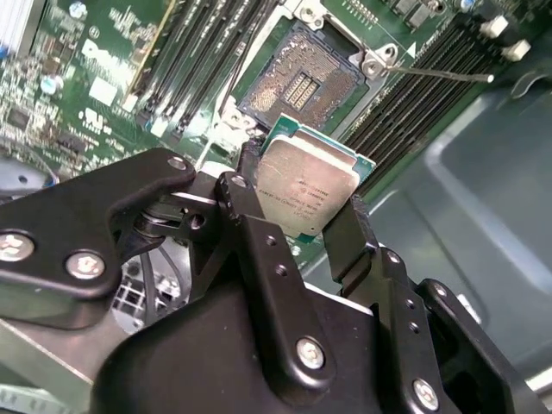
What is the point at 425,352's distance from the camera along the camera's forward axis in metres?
0.08

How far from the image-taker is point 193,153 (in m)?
0.22

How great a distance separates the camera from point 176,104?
0.658 ft

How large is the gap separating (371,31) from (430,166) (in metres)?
0.09

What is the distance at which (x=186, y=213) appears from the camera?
107 mm

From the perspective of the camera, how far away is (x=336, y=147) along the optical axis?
0.14m

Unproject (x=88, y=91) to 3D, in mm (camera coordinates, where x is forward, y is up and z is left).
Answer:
(199, 66, 110)

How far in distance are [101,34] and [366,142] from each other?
166 mm

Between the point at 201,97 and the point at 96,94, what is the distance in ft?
0.20

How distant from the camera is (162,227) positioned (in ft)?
0.34

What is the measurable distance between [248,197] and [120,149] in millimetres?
147

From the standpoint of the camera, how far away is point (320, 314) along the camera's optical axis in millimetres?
84

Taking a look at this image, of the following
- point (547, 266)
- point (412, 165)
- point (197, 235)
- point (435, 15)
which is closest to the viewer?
point (197, 235)

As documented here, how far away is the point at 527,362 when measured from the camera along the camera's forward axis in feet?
0.40

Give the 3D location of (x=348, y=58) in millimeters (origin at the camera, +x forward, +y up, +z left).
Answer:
(192, 83, -42)

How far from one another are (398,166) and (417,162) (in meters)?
0.01

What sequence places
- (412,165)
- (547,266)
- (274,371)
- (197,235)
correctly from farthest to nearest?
(412,165) → (547,266) → (197,235) → (274,371)

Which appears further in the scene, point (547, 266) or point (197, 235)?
point (547, 266)

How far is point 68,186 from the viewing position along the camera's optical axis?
0.08 m

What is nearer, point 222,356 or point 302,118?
point 222,356

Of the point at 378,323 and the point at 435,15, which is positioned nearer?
the point at 378,323

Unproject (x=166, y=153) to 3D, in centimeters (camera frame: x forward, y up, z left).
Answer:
(11.1, 1.7, 3.5)

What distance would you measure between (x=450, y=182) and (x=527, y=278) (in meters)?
0.07
